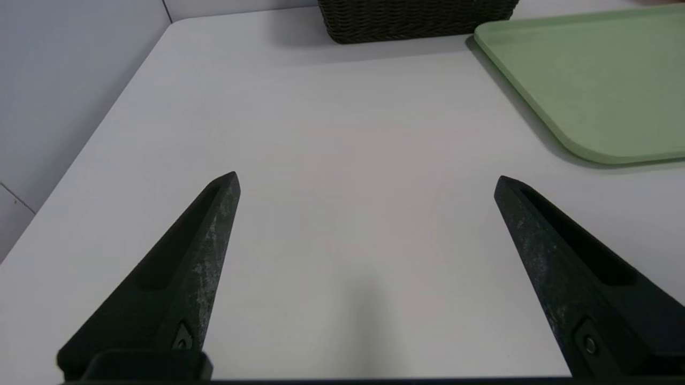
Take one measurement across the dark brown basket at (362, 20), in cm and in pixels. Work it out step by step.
True span ≈ 20.5 cm
Edge pixels: (325, 21), (486, 21)
Span in the image = 486 − 325 = 161 px
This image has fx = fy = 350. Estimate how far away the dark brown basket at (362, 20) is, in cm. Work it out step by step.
Depth = focal length × true span / span in the image = 350 × 20.5 / 161 = 44.6 cm
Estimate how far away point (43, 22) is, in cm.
31.1
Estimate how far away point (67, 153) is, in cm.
32.7
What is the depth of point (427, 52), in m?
0.42
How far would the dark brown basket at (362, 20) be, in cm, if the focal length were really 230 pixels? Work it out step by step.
Depth = focal length × true span / span in the image = 230 × 20.5 / 161 = 29.3 cm
